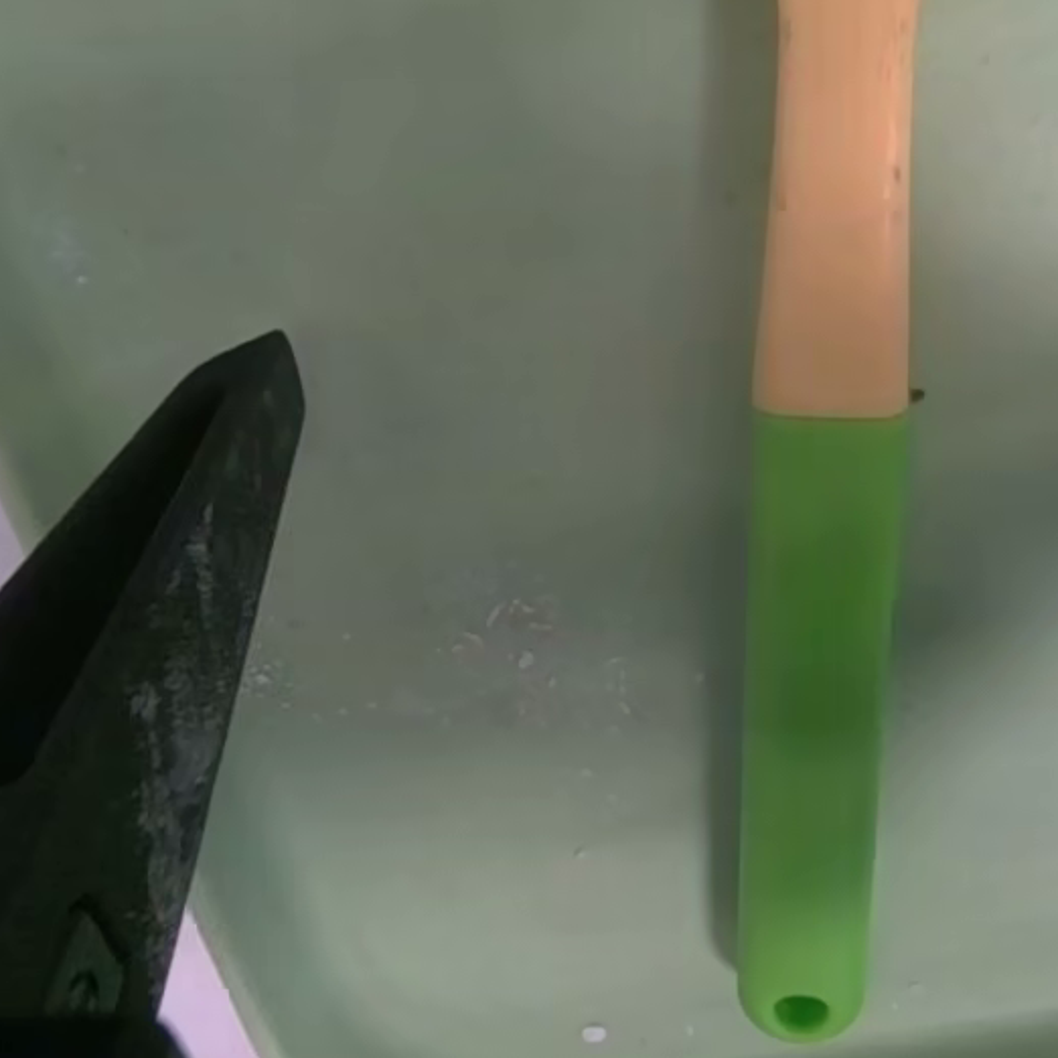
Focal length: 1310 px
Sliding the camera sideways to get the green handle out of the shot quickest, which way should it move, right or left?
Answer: Left.
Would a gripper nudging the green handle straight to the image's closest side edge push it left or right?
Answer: Right.
